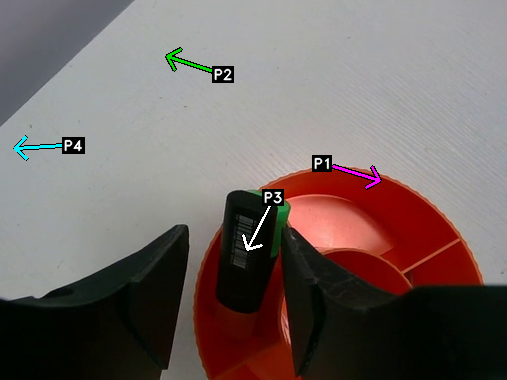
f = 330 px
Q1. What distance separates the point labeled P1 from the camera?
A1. 183 mm

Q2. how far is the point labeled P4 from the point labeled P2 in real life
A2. 162 mm

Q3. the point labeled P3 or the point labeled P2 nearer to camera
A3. The point labeled P3

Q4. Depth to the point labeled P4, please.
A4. 294 mm

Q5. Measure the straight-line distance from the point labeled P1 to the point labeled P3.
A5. 83 mm

